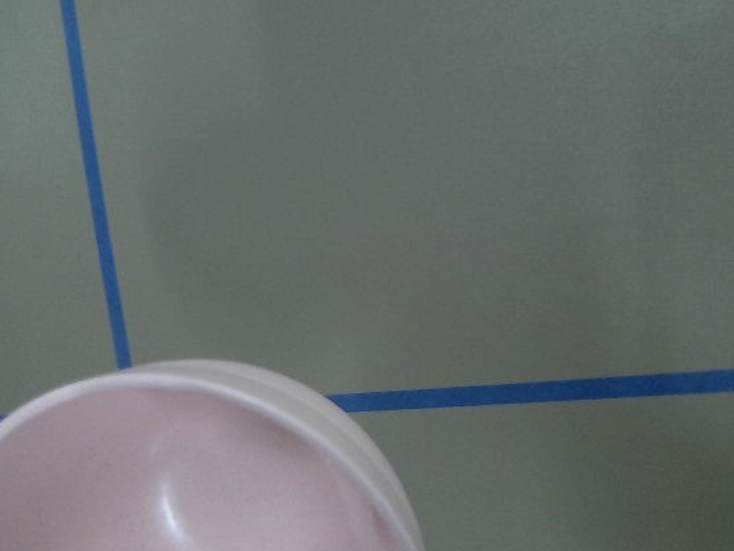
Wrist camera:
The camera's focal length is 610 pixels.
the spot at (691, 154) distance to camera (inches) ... 10
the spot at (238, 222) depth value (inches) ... 13
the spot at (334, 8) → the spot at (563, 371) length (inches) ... 8
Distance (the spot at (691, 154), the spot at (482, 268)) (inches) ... 4
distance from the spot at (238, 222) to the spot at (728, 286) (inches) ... 9
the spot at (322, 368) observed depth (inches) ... 13
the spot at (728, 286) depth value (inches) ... 10
